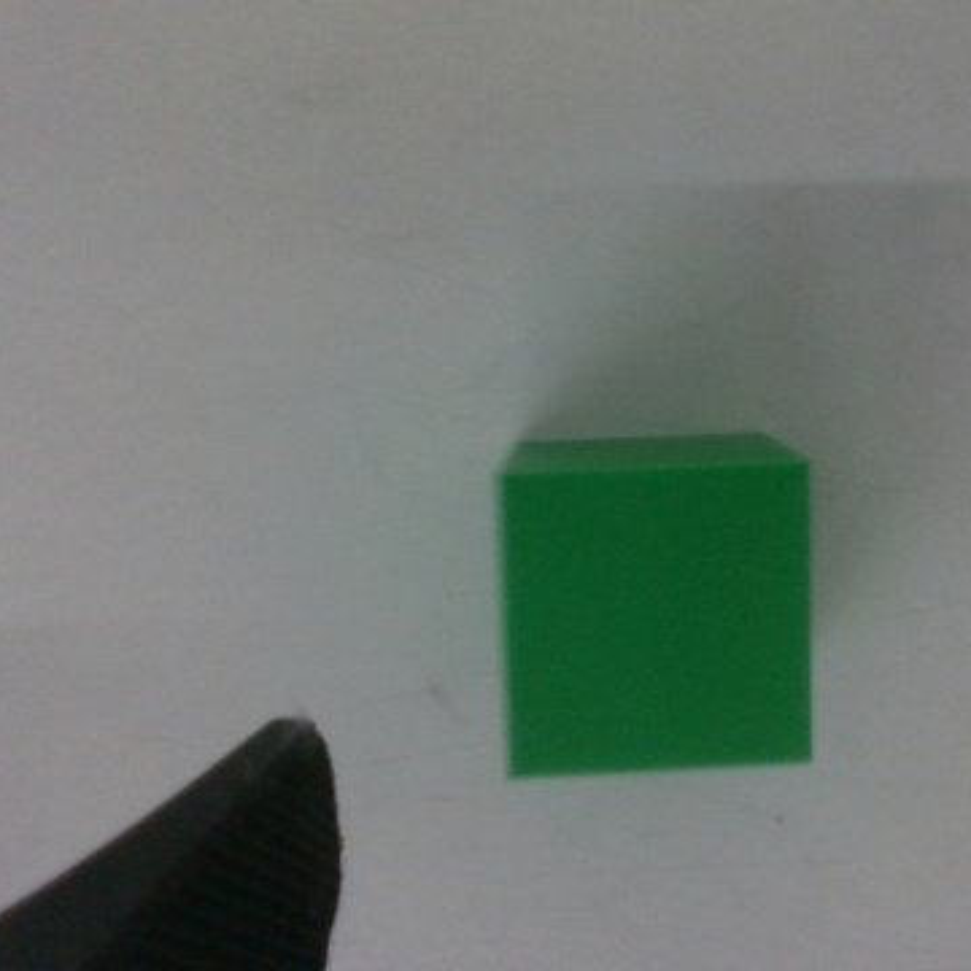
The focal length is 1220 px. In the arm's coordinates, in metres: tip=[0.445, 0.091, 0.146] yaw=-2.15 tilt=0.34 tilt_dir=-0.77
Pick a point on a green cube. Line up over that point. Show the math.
Green cube: pixel (656, 605)
Going straight down, the gripper lands at: (639, 676)
Gap right in the picture ≈ 0.003 m
Gap up in the picture ≈ 0.012 m
Picture right, in the arm's axes = (cos(yaw), sin(yaw)) = (cos(-2.15), sin(-2.15)) = (-0.547, -0.837)
Picture up, in the arm's axes = (-sin(yaw), cos(yaw)) = (0.837, -0.547)
Move = gap right × picture right + gap up × picture up = 0.003 × (-0.547, -0.837) + 0.012 × (0.837, -0.547) = (0.008, -0.009) m
Goal = tip + move = (0.445, 0.091) + (0.008, -0.009) = (0.453, 0.082) m
Length of the move = √(0.008² + (-0.009)²) = 0.012 m
Lined up already (within 0.02 m)? 0.012 < 0.02, so yes
